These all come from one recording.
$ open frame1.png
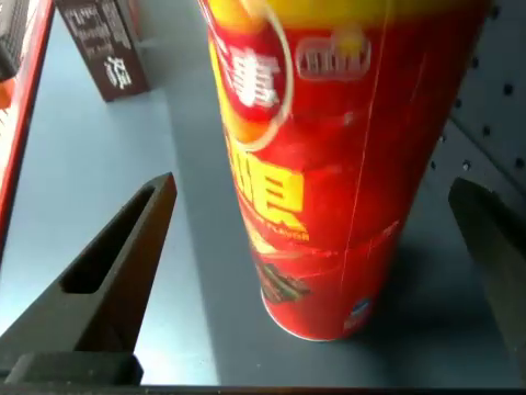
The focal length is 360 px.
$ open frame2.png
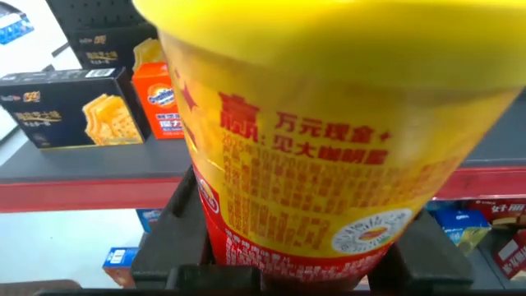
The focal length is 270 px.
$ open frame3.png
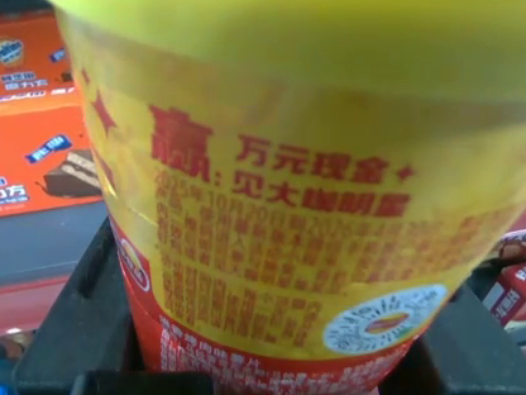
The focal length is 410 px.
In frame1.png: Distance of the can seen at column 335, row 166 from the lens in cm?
8.3
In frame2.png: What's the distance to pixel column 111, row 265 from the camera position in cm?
59.1
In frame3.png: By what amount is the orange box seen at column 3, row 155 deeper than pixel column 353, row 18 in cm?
26.1
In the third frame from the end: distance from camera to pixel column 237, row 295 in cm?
21.8
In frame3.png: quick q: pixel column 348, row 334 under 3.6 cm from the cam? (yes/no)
no
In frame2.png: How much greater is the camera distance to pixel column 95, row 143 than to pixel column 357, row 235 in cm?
32.1
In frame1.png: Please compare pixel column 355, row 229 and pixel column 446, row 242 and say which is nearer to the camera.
pixel column 355, row 229
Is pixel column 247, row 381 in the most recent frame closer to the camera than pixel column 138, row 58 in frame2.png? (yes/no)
yes
